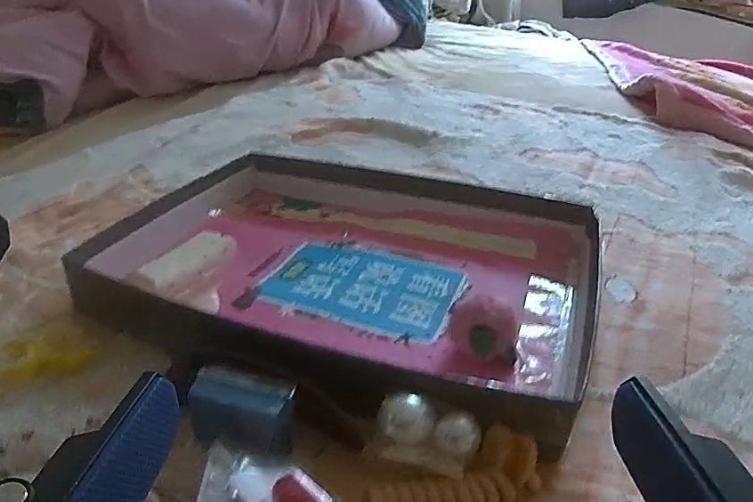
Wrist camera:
(1) gripper aperture needed for the pink pompom seen at (481, 322) in cm? Tell me briefly.
Solution: 3.6cm or so.
(2) In this picture, how far from the camera is the pink pompom seen at (481, 322) in cm? Tell me briefly.
Solution: Depth: 27.2cm.
(3) The blue card seen at (372, 290) — depth in cm? Tell me briefly.
Solution: About 34.3cm from the camera.
